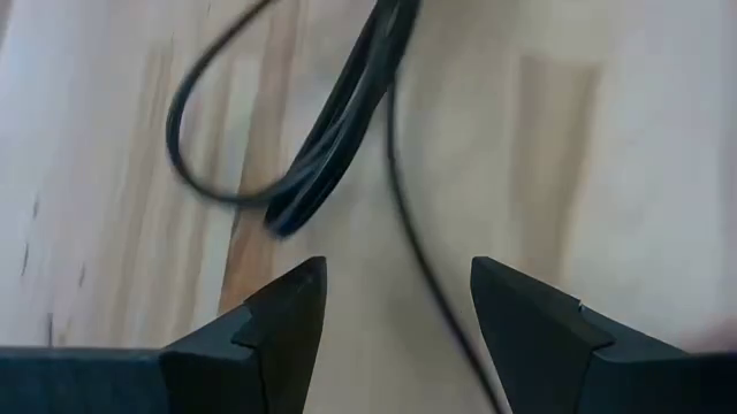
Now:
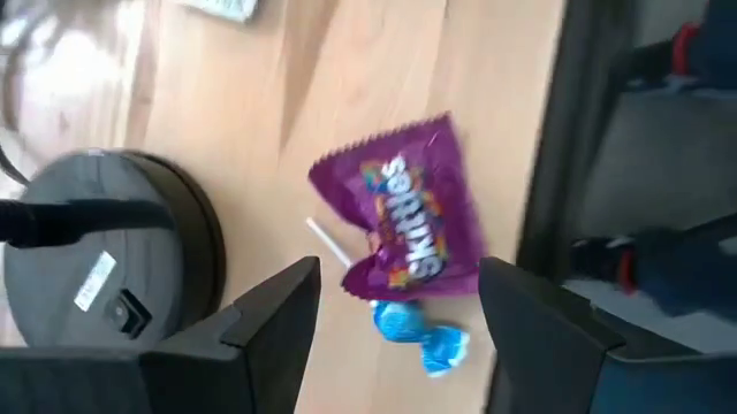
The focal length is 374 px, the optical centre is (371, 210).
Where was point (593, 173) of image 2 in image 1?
out of view
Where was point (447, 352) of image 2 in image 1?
out of view
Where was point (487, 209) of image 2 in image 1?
out of view
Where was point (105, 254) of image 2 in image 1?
out of view
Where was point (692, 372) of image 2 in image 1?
on the gripper
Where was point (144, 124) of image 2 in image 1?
hidden
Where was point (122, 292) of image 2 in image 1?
out of view
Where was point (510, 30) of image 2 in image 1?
out of view
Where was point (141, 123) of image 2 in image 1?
hidden
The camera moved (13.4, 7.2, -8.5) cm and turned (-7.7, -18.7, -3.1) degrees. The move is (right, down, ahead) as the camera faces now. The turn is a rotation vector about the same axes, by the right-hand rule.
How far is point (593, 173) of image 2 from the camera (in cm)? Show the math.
Match in image 1: out of view, so can't triangulate
Depth by eye ≈ 16.9 cm
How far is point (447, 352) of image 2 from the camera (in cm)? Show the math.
Match in image 1: out of view, so can't triangulate
Depth by eye ≈ 18.1 cm
